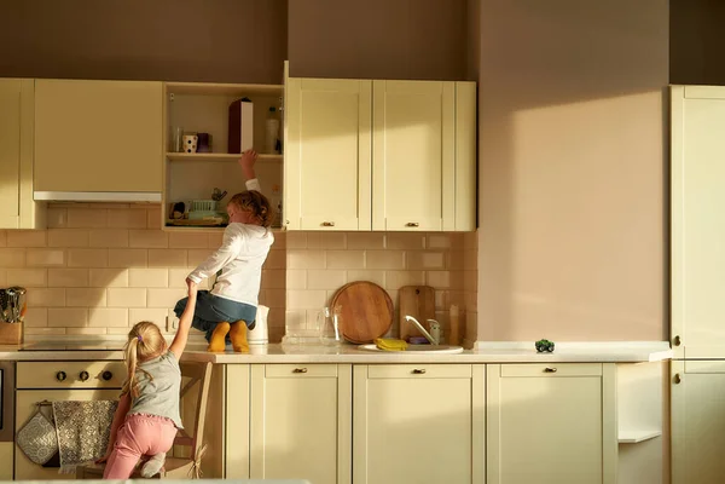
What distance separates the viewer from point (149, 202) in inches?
207

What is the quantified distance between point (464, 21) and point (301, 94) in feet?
3.43

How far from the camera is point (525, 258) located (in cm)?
486

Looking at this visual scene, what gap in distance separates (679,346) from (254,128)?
244 cm

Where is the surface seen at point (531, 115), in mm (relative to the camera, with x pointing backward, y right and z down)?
(-4887, 830, -622)

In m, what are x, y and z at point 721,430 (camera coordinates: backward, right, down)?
(-4.82, 1.75, 0.91)

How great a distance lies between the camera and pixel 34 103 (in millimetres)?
4914

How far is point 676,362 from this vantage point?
4.82 meters

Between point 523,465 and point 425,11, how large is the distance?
2.39m

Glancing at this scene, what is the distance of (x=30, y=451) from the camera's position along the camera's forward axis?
464 cm

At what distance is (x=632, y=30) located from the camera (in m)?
4.93

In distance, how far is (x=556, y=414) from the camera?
4648 mm

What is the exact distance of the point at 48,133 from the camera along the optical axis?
4914 mm

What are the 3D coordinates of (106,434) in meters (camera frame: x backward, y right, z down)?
(-4.71, -1.21, 0.91)

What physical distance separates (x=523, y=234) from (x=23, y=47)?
9.19ft

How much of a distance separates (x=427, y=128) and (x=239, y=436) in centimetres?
174

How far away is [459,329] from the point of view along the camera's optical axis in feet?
17.0

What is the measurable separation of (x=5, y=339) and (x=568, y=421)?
9.21 feet
